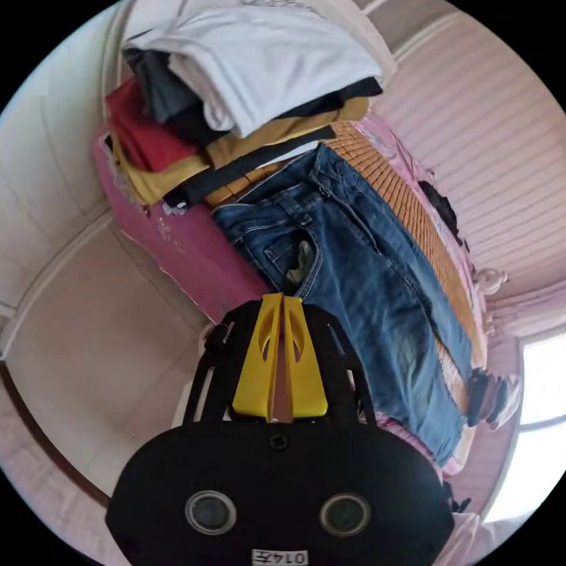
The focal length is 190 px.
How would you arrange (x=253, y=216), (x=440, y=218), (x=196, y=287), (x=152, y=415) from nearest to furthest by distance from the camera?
(x=253, y=216) → (x=196, y=287) → (x=152, y=415) → (x=440, y=218)

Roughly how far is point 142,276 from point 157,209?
1.639 feet

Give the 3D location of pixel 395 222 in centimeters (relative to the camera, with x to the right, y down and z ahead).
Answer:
(29.8, -16.5, 43.4)

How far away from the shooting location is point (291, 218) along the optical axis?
24.7cm

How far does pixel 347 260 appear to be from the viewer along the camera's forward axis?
0.270 m

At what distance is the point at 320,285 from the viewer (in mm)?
231

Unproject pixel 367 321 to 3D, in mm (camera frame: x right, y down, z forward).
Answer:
(125, 55, 259)

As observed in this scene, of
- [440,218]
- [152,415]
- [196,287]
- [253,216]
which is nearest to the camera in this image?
[253,216]

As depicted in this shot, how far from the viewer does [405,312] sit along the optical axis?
0.300 meters

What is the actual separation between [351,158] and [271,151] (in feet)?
1.261

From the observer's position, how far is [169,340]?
1.858 feet

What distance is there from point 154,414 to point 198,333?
1.131ft

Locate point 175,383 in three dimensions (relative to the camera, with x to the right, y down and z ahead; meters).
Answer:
(-0.375, 0.343, 0.529)

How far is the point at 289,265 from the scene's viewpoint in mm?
230

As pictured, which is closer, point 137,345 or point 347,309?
point 347,309

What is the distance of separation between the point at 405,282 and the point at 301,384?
1.092 ft

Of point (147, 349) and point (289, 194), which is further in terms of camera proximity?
point (147, 349)

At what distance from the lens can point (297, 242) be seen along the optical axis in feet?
0.791

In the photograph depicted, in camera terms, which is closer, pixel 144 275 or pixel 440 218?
pixel 144 275

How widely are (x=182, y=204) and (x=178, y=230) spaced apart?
0.141 ft

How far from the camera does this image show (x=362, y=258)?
0.923ft

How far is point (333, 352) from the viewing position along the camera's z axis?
79 mm

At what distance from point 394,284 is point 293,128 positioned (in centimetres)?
28.7
